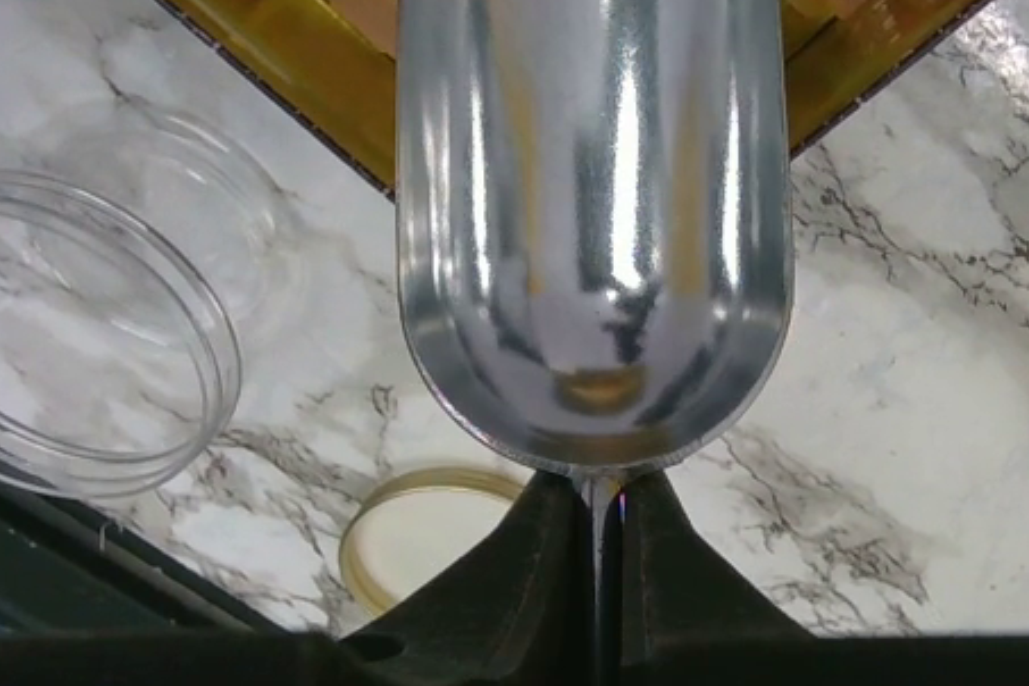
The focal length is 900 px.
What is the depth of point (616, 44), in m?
0.12
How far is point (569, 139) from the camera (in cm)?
11.8
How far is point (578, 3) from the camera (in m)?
0.12
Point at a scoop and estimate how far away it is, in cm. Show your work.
Pixel: (598, 239)
Endpoints: (398, 140), (784, 140)
Size in pixels = 784 - 398 = 386 px
Physical size: about 5.4 cm
Distance from the camera = focal length * physical size / size in pixels = 900 * 5.4 / 386 = 12.6 cm
